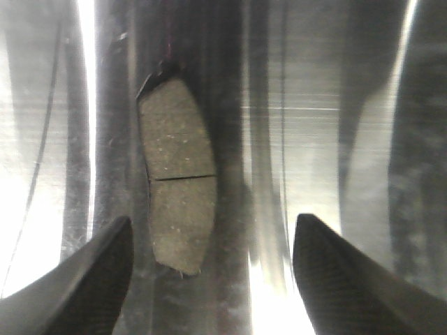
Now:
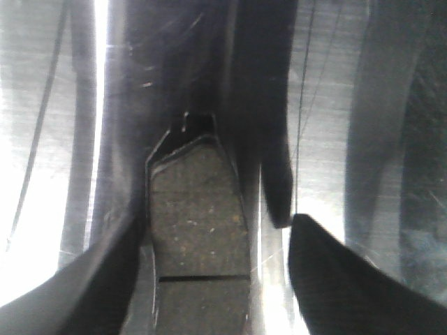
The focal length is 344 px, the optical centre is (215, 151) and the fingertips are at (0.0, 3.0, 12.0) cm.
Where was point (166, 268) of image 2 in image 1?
[155, 173]
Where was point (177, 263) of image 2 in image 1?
[163, 168]
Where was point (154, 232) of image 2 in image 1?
[144, 144]
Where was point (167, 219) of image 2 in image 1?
[152, 134]
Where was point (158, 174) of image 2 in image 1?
[143, 102]
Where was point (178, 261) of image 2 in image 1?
[163, 167]
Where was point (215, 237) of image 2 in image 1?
[188, 147]
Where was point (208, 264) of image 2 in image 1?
[184, 168]
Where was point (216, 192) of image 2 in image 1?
[185, 112]
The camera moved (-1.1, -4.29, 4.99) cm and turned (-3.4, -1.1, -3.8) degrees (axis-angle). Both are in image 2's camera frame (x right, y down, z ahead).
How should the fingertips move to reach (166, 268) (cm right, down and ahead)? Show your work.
Match in image 1: (155, 173)
Lens distortion: small
Corrected for the turn = (155, 173) rotated by (3.4, 1.1, 3.8) degrees = (161, 149)
Disparity in y = 149 - 268 = -119 px
Pixels from centre = 149 - 151 = -2 px
Depth = (focal length · move down - pixels from centre · move ahead) / disparity = (344 · (-4.29) - (-2) · 4.99) / (-119) = (-1475.76 - (-9.98)) / (-119) = -1465.78 / (-119) = 12.3 cm
Right of the camera = (x - centre x) · depth / focal length = (166 - 215) · 12.3 / 344 = -1.8 cm
Down from the camera = (y - centre y) · depth / focal length = (268 - 151) · 12.3 / 344 = 4.2 cm
Offset = (right, down, depth) - fingertips = (-1.8, 4.2, 12.3) - (0.0, 3.0, 12.0) = (-1.8, 1.2, 0.3) cm
Would the fingertips close on that exact spot? maybe
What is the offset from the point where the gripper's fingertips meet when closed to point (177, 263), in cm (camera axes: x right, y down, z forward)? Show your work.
Match in image 1: (163, 168)
Lens distortion: small
Corrected for the turn = (163, 168) rotated by (3.4, 1.1, 3.8) degrees = (169, 144)
Disparity in y = 144 - 263 = -119 px
Pixels from centre = 144 - 151 = -7 px
Depth = (focal length · move down - pixels from centre · move ahead) / disparity = (344 · (-4.29) - (-7) · 4.99) / (-119) = (-1475.76 - (-34.93)) / (-119) = -1440.83 / (-119) = 12.1 cm
Right of the camera = (x - centre x) · depth / focal length = (177 - 215) · 12.1 / 344 = -1.3 cm
Down from the camera = (y - centre y) · depth / focal length = (263 - 151) · 12.1 / 344 = 3.9 cm
Offset = (right, down, depth) - fingertips = (-1.3, 3.9, 12.1) - (0.0, 3.0, 12.0) = (-1.3, 0.9, 0.1) cm
Would the fingertips close on that exact spot? yes
